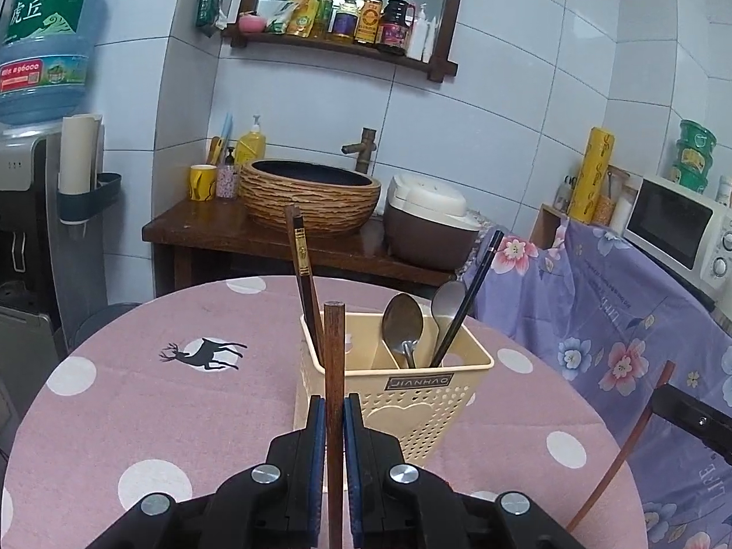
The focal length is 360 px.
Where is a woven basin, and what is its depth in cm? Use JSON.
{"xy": [338, 200], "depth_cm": 80.4}
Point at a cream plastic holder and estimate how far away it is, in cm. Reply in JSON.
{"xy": [413, 405], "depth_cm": 25.4}
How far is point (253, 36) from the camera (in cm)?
84.4
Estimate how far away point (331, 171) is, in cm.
105.5
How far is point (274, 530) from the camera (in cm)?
6.5
